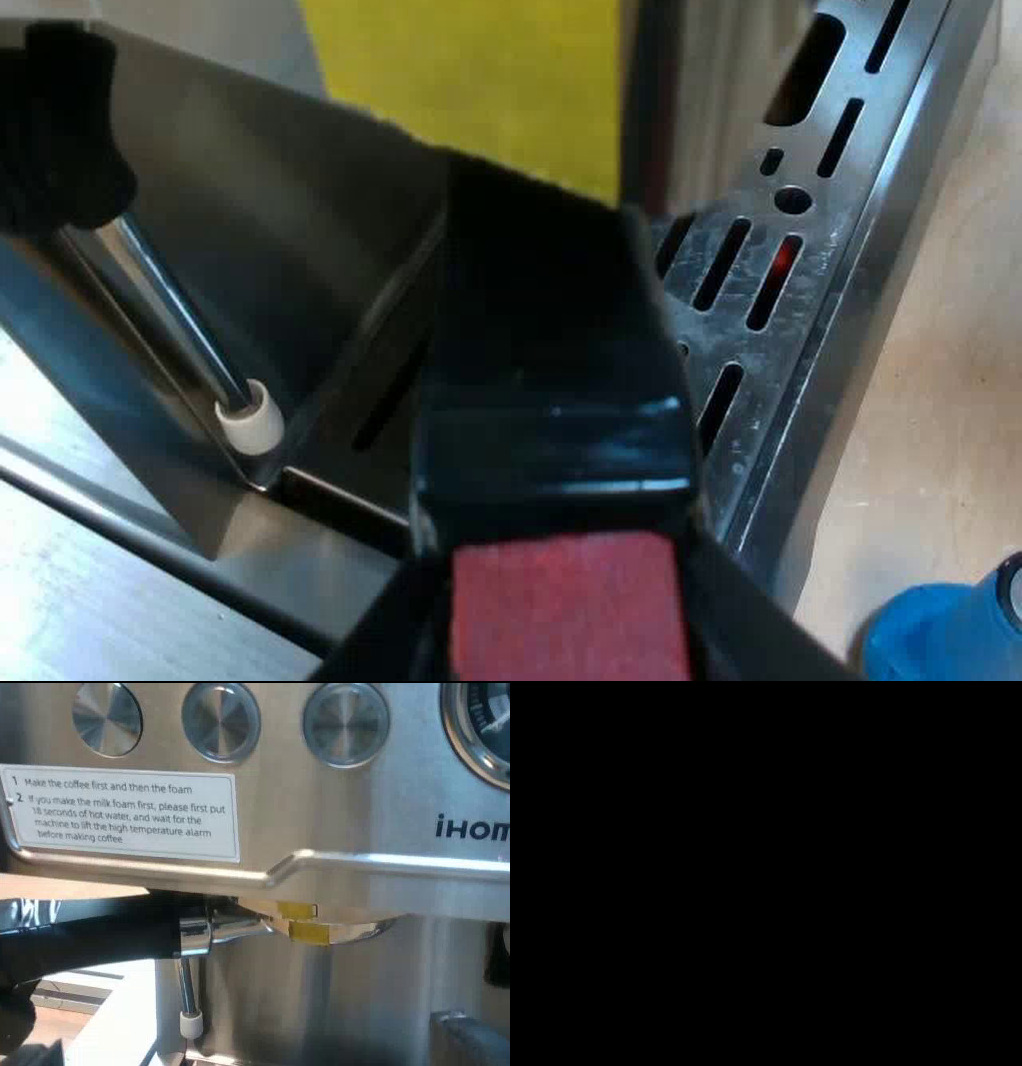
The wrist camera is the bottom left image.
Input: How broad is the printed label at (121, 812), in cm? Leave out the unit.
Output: 2.5
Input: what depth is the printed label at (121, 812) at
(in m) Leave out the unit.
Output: 0.171
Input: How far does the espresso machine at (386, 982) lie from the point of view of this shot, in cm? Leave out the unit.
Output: 30.6
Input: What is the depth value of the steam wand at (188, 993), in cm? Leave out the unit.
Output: 33.5
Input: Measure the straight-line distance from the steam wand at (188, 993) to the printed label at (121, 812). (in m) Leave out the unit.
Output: 0.177
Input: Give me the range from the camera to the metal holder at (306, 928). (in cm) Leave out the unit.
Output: 21.2
